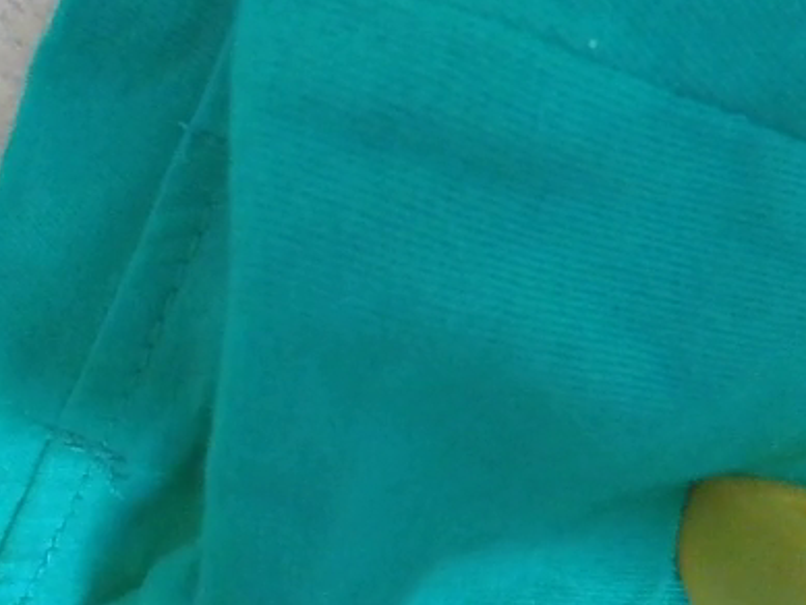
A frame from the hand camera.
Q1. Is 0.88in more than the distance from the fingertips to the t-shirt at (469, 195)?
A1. no

